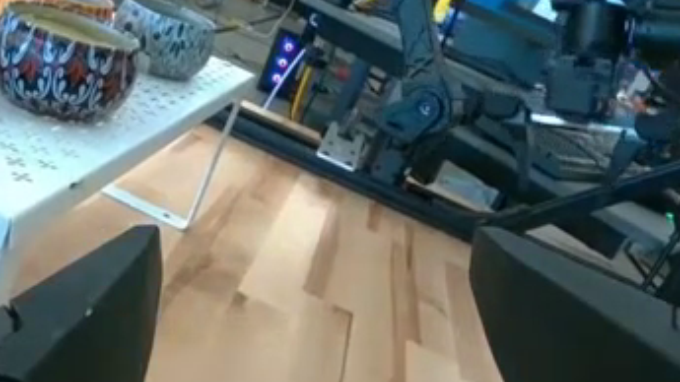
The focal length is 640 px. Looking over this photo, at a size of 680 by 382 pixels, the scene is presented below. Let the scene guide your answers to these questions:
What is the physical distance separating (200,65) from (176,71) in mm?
19

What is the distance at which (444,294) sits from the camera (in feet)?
1.740

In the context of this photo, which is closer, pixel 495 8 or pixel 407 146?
pixel 407 146

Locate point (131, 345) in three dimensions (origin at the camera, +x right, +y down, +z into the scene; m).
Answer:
(-0.029, 0.021, 0.087)

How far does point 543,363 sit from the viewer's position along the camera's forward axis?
0.090 meters

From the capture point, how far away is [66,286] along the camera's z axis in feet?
0.254

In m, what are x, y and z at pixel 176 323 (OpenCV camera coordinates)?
(-0.092, 0.074, 0.353)

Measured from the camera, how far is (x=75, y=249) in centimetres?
36.7

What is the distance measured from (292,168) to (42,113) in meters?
0.402

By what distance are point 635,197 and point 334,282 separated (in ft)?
1.471

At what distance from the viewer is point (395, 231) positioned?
1.978ft

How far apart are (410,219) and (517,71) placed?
0.468 metres

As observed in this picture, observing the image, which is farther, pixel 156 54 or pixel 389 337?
pixel 389 337

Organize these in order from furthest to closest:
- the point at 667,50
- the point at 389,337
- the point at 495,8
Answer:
the point at 495,8
the point at 667,50
the point at 389,337

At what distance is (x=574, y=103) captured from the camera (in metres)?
0.641

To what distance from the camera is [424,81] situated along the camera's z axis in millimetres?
697

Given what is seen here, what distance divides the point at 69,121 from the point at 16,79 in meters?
0.025

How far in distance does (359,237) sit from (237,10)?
117.96 inches

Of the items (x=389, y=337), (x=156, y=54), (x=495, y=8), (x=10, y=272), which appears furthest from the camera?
(x=495, y=8)

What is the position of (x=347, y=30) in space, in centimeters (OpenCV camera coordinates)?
(1.0, -25.5, 100.5)

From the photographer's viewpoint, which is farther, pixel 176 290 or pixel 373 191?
pixel 373 191

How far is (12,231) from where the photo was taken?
0.170 m

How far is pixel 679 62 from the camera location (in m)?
0.631
